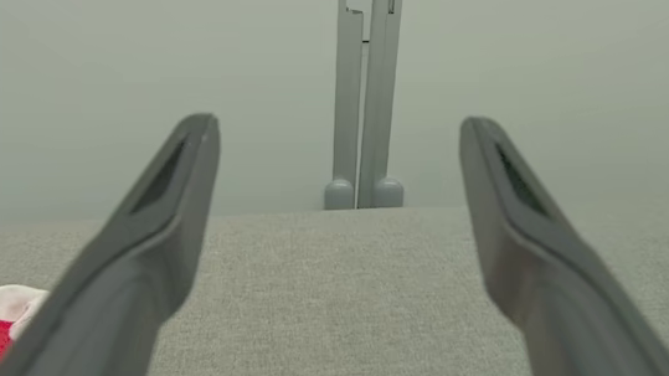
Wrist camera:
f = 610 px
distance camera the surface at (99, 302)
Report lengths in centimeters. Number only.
7
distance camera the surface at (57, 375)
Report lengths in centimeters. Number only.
6
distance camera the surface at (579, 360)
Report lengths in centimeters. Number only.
7
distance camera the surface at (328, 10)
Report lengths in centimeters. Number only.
73
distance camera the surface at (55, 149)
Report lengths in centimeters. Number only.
76
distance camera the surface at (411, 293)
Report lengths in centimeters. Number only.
40
